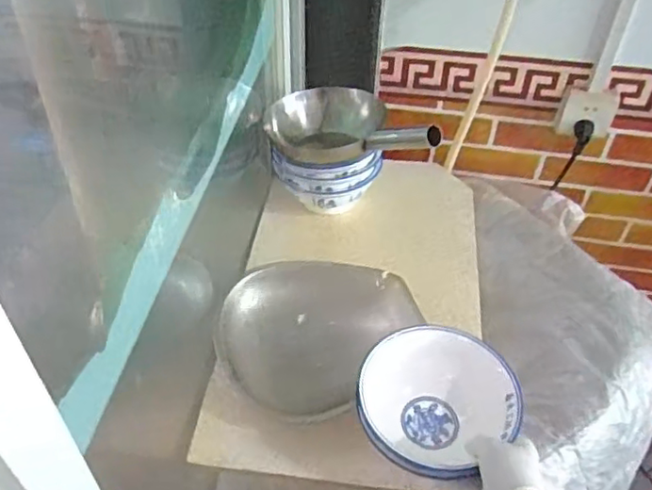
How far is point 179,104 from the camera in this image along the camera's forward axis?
124.6cm

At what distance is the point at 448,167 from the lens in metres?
1.159

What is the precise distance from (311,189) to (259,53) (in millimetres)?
229

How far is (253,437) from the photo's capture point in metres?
0.802

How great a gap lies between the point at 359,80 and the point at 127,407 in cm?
77.6

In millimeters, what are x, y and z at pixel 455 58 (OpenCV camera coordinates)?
(228, -327, 1097)

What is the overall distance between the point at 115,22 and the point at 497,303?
848 millimetres

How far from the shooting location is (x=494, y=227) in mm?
1044

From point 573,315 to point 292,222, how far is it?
473 millimetres

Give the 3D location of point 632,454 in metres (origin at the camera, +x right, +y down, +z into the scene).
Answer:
(0.419, 0.286, 0.852)

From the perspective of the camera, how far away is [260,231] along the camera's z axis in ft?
3.447

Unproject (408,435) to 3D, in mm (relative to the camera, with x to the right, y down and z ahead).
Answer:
(99, 228, 745)

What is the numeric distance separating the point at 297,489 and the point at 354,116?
1.890 ft

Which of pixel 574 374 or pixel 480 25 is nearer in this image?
pixel 574 374

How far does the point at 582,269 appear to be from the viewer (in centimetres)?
99.2

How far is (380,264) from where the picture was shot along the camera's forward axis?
3.321 ft

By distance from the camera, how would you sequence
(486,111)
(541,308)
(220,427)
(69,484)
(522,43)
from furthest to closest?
(486,111), (522,43), (541,308), (220,427), (69,484)

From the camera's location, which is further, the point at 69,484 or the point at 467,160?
the point at 467,160

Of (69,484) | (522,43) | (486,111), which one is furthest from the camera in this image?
(486,111)

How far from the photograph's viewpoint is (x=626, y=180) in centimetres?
123.9

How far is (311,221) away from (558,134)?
1.627 ft

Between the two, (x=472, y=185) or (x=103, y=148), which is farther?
(x=103, y=148)

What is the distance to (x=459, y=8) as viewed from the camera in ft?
3.427
